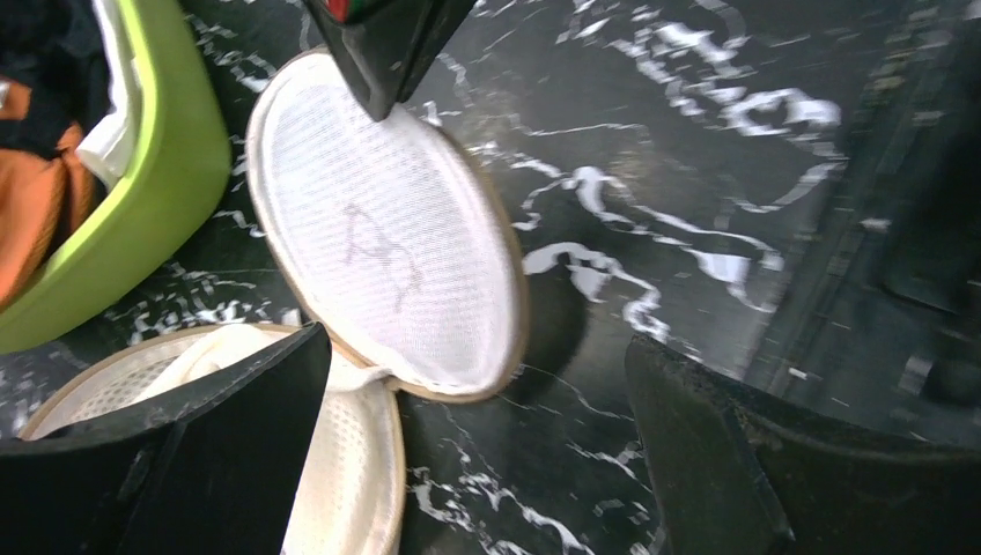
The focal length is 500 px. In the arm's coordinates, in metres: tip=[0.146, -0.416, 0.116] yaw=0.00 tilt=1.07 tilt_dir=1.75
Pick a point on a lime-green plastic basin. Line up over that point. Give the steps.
Lime-green plastic basin: pixel (157, 205)
Spot straight below the gripper: (547, 354)
Offset right in the picture ≈ -0.203 m
Offset up in the picture ≈ 0.083 m
Picture right, in the arm's axes = (cos(yaw), sin(yaw)) = (cos(0.00), sin(0.00)) = (1.000, 0.000)
Picture up, in the arm's axes = (-sin(yaw), cos(yaw)) = (0.000, 1.000)
Move = offset right × picture right + offset up × picture up = -0.203 × (1.000, 0.000) + 0.083 × (0.000, 1.000) = (-0.203, 0.083) m
Target = tip + move = (0.146, -0.416) + (-0.203, 0.083) = (-0.057, -0.333) m
Length of the move = √((-0.203)² + 0.083²) = 0.219 m
Lined up before the move (within 0.02 m)? 0.219 ≥ 0.02, so no
